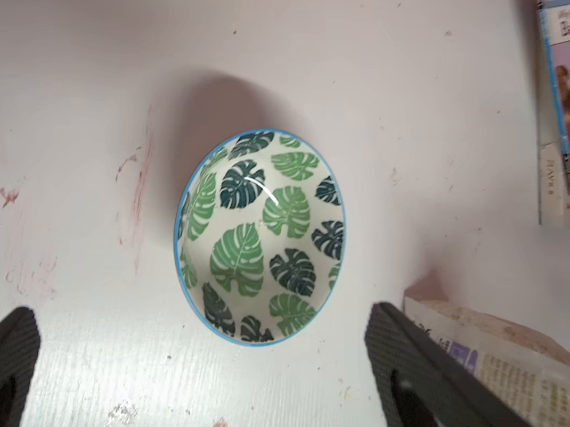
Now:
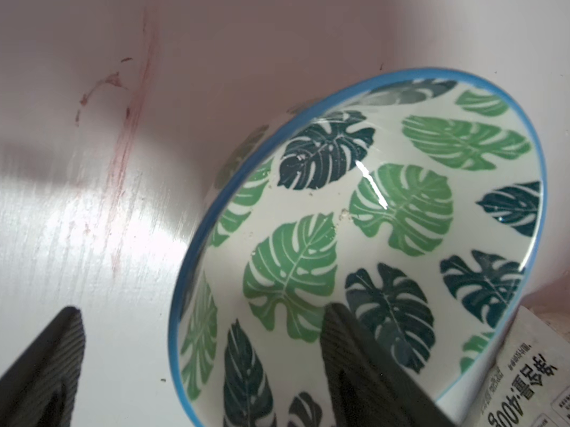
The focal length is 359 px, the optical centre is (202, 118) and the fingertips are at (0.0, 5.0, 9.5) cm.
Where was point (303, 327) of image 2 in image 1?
[248, 290]
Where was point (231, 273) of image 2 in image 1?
[203, 260]
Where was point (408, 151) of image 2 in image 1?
[281, 178]
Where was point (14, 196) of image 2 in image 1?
[84, 223]
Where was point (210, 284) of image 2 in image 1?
[192, 266]
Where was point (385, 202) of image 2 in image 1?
[281, 212]
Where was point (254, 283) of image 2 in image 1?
[216, 267]
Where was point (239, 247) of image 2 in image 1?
[205, 244]
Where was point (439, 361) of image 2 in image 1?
[319, 287]
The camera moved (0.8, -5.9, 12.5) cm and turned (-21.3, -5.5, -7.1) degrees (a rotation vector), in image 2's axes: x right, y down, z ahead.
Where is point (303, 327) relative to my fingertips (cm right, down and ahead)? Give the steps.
In image 1: (248, 290)
Lens distortion: small
Corrected for the turn = (248, 290) rotated by (21.3, 5.5, 7.1) degrees = (265, 152)
Disparity in y = 152 - 327 = -175 px
Pixels from centre = 152 - 118 = 34 px
Depth = (focal length * move down - pixels from centre * move ahead) / disparity = (359 * (-5.9) - 34 * 12.5) / (-175) = (-2118.1 - 425) / (-175) = -2543.1 / (-175) = 14.5 cm
Right of the camera ~ 4.1 cm
Down from the camera ~ 7.9 cm
Offset = (right, down, depth) - fingertips = (4.1, 7.9, 14.5) - (0.0, 5.0, 9.5) = (4.1, 2.9, 5.0) cm
Would the fingertips close on that exact spot? no
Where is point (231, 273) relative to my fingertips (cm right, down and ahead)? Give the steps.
In image 1: (203, 260)
Lens distortion: small
Corrected for the turn = (203, 260) rotated by (21.3, 5.5, 7.1) degrees = (228, 121)
Disparity in y = 121 - 273 = -152 px
Pixels from centre = 121 - 118 = 3 px
Depth = (focal length * move down - pixels from centre * move ahead) / disparity = (359 * (-5.9) - 3 * 12.5) / (-152) = (-2118.1 - 37.5) / (-152) = -2155.6 / (-152) = 14.2 cm
Right of the camera ~ 1.2 cm
Down from the camera ~ 5.8 cm
Offset = (right, down, depth) - fingertips = (1.2, 5.8, 14.2) - (0.0, 5.0, 9.5) = (1.2, 0.8, 4.7) cm
Would the fingertips close on that exact spot? no
